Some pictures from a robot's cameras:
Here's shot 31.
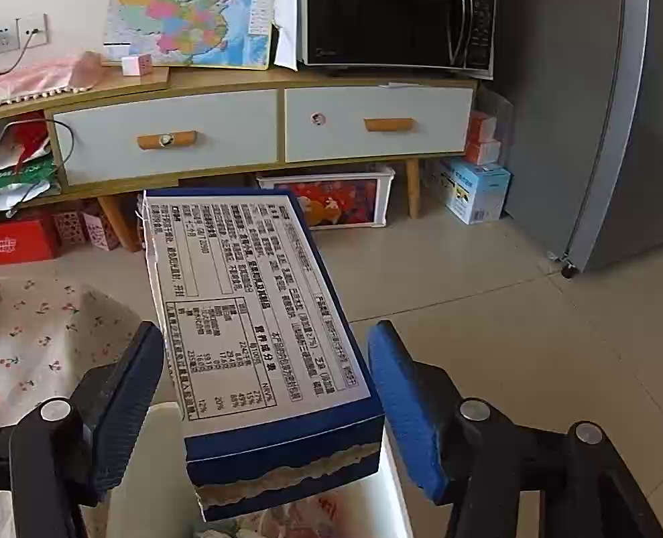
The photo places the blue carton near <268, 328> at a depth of 4.6in.
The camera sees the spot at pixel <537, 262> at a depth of 39.2in.
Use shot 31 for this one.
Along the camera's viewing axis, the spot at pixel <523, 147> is 39.7in out.
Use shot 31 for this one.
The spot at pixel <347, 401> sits 4.4in from the camera.
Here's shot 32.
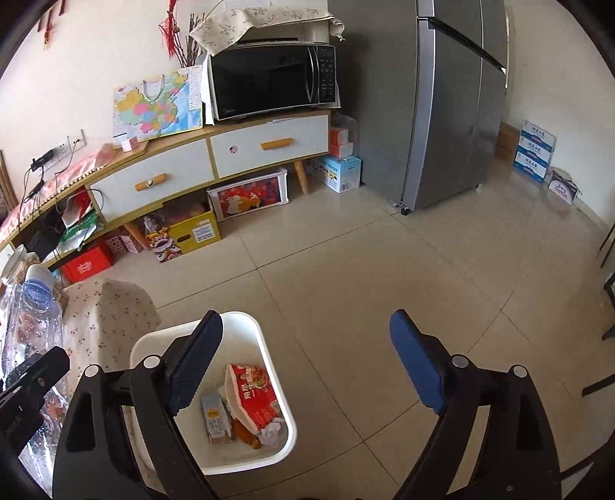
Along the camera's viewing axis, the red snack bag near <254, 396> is 15.0in out.
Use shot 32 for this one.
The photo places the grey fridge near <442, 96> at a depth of 23.5in.
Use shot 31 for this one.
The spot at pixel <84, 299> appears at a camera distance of 14.3in.
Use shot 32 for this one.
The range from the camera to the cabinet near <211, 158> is 29.3in.
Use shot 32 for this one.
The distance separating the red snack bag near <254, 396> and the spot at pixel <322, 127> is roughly 36.6in.
